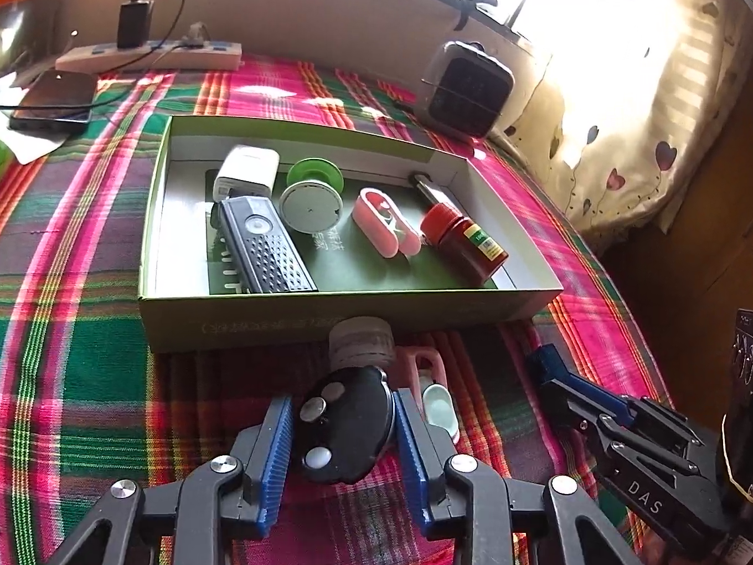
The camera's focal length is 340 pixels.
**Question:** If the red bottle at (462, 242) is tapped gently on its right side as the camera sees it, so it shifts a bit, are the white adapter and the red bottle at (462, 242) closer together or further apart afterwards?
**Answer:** closer together

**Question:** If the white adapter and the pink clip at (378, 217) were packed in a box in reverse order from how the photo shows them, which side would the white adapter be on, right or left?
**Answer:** right

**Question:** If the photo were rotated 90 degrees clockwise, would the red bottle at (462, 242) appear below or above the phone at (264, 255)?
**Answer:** below

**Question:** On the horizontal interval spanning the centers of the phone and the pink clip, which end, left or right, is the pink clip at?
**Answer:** right

